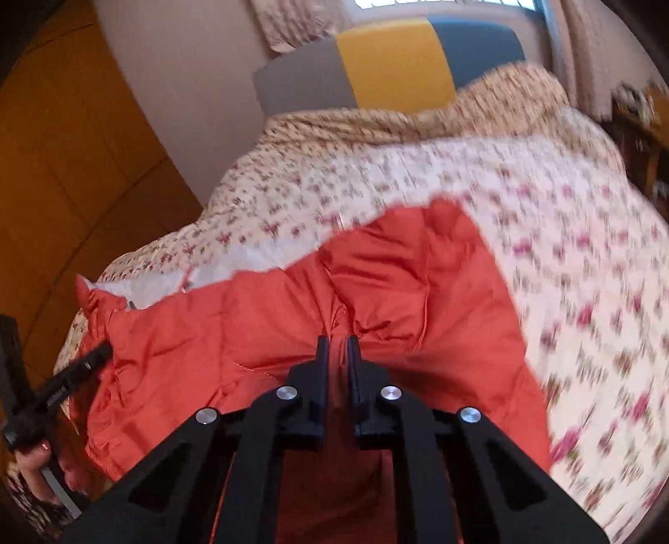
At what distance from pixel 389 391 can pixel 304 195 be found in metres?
0.41

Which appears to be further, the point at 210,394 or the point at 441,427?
the point at 210,394

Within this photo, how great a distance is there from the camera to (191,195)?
164.7 centimetres

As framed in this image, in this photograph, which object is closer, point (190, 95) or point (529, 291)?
point (529, 291)

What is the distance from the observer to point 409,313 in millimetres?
152

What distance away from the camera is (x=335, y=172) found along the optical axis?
0.59 meters

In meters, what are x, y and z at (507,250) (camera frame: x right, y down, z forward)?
(0.187, -0.025, 0.234)

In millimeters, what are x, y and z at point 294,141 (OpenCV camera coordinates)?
(-157, -513, 913)

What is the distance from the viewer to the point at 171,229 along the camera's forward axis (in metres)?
1.47

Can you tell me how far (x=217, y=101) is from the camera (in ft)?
3.74

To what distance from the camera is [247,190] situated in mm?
670

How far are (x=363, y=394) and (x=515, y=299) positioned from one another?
0.20 metres

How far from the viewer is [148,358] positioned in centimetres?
17.7

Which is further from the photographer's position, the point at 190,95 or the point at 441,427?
the point at 190,95

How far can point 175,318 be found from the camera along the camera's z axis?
19.8cm

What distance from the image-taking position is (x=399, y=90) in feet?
2.45

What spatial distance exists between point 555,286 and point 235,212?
1.789 feet

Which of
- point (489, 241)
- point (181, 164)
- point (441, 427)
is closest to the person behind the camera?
point (441, 427)

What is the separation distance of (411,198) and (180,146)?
1719 millimetres

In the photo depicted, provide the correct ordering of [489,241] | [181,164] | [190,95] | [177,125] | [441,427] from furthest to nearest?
[181,164]
[177,125]
[190,95]
[489,241]
[441,427]

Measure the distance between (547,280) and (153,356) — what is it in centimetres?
37.8

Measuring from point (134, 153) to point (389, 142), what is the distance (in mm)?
1512

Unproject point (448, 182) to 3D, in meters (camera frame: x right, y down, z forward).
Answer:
(0.170, -0.135, 0.344)
